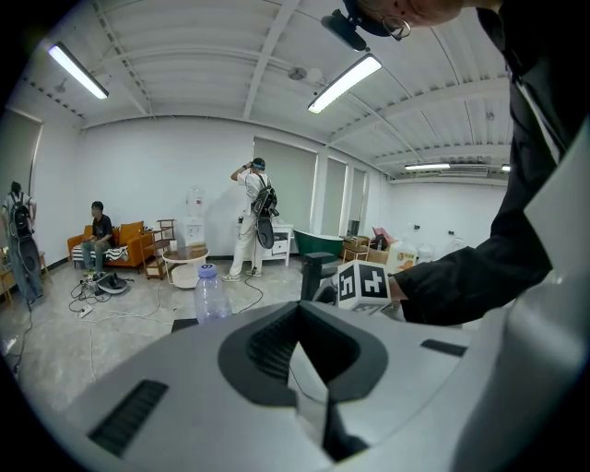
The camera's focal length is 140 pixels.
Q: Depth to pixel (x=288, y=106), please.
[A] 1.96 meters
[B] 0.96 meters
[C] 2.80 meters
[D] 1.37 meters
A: A
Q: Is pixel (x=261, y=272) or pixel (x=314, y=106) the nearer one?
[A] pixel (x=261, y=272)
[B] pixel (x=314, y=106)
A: B
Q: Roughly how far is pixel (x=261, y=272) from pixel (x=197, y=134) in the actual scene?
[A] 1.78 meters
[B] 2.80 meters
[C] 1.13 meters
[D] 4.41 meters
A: B
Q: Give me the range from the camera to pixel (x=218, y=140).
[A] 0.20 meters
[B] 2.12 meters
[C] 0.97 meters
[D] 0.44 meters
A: B
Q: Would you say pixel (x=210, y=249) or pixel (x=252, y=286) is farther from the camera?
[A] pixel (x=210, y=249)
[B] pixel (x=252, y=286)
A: A
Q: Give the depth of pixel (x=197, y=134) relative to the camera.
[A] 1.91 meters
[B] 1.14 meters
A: A
